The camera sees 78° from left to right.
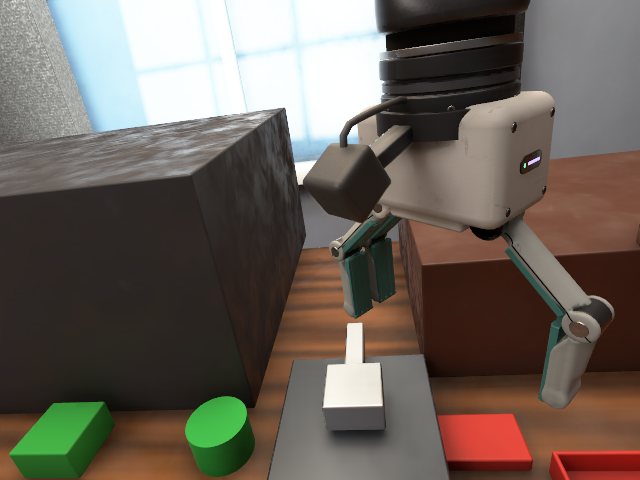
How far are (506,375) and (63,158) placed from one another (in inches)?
19.40

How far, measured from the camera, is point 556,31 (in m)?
1.264

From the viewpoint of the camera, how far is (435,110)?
0.547 feet

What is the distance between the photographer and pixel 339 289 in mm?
524

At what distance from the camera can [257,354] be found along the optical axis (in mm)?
377

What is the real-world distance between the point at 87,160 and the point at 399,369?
353mm

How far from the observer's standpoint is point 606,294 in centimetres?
31.0

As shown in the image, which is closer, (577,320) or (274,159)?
(577,320)

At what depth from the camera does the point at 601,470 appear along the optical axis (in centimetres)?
26.3

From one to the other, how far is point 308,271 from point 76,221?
0.337 meters

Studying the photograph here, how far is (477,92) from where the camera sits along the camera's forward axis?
0.161 m

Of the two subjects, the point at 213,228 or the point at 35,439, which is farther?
the point at 35,439

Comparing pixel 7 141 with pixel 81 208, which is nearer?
pixel 81 208

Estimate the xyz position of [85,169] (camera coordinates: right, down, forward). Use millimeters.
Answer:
(-202, -61, 340)

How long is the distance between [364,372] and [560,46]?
1431 mm

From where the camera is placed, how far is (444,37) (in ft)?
0.517

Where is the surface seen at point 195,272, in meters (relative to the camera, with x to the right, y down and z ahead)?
(-0.095, 0.025, 0.301)

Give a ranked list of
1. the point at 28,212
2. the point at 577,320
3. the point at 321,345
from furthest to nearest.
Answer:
the point at 321,345, the point at 28,212, the point at 577,320

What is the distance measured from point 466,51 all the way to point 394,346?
31.4 cm

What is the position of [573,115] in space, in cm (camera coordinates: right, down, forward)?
(87.7, -43.1, 136.4)

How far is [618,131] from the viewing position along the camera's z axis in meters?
1.372

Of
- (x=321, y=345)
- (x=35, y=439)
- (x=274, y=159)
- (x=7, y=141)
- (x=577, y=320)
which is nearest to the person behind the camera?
(x=577, y=320)

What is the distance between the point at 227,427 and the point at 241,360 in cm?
5.3
